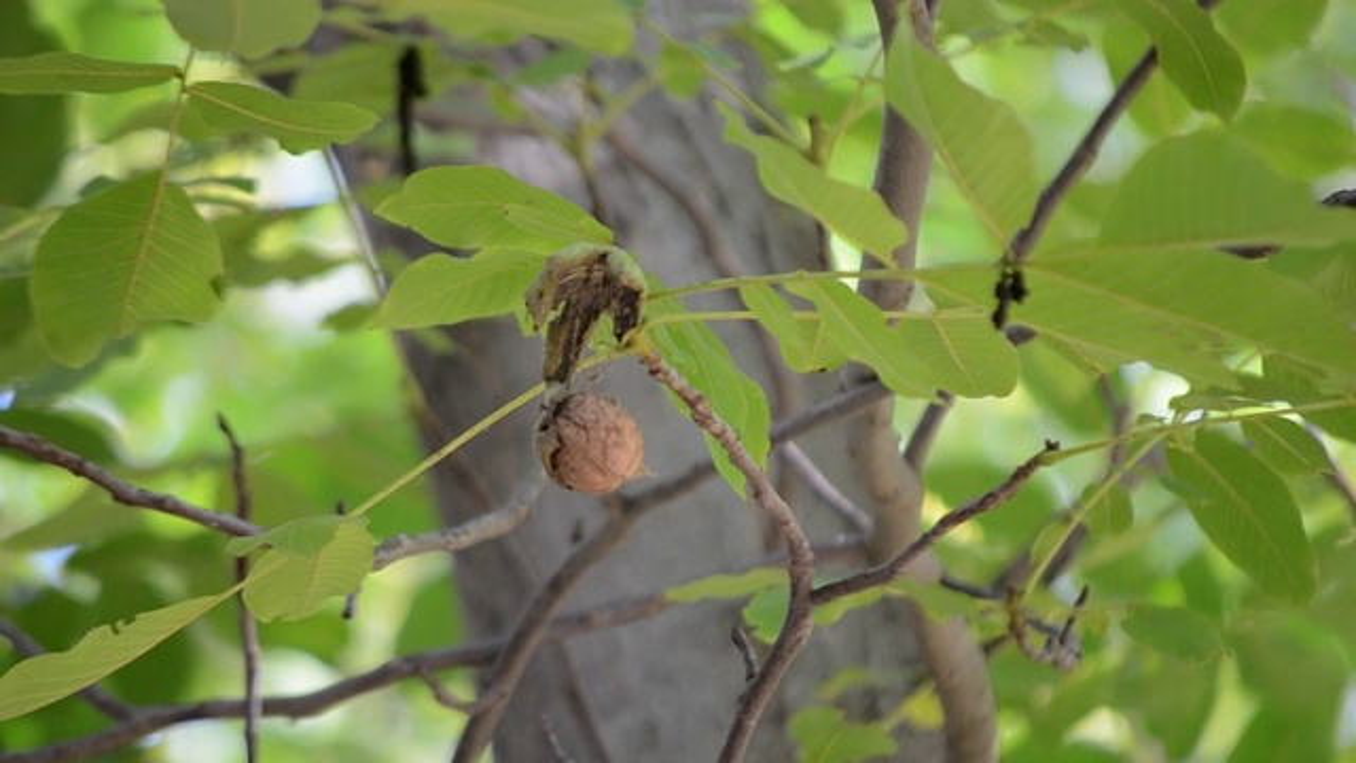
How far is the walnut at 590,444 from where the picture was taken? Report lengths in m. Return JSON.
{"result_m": 0.752}
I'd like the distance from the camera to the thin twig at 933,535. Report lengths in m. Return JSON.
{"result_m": 0.822}
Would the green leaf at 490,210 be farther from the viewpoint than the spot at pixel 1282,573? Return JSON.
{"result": false}
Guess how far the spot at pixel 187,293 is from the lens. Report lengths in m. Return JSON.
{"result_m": 0.899}
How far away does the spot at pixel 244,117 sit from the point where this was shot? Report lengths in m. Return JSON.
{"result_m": 0.835}
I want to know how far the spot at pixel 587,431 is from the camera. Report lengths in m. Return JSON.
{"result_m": 0.753}
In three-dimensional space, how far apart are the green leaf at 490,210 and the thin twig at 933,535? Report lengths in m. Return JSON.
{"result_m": 0.190}
